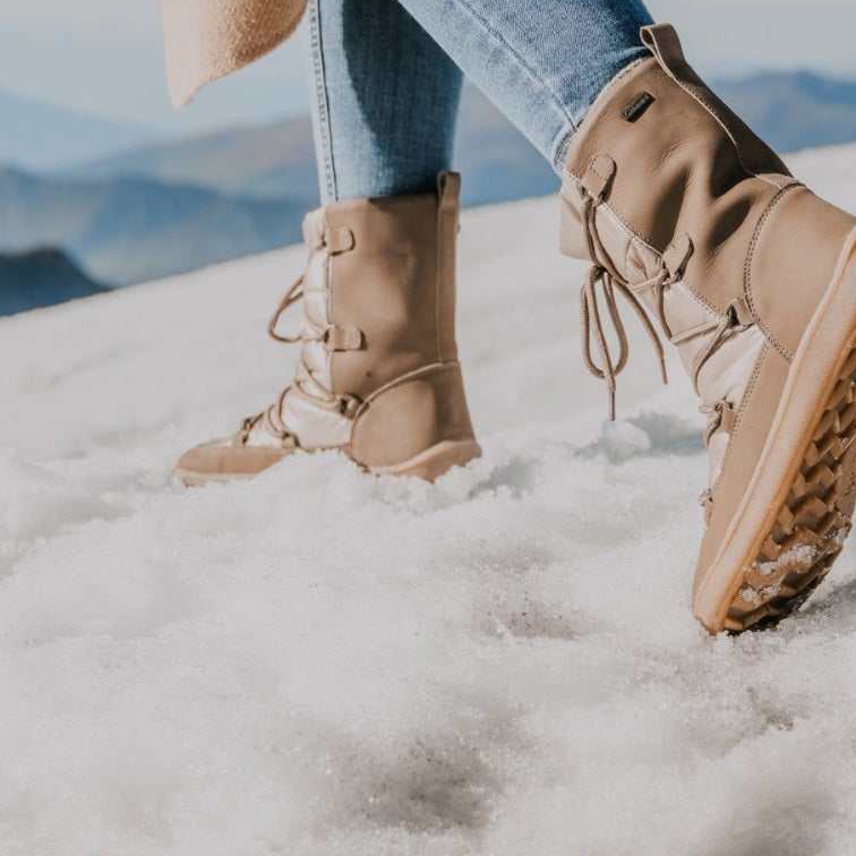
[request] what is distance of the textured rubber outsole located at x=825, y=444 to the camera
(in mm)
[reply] 1037
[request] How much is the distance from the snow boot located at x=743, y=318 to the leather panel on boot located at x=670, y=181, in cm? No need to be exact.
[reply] 9
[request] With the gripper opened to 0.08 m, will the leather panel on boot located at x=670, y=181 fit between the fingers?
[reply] nope
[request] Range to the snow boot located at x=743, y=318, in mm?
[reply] 1067
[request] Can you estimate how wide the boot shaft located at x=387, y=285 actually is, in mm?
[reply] 105
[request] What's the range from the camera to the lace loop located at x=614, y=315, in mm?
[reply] 1148
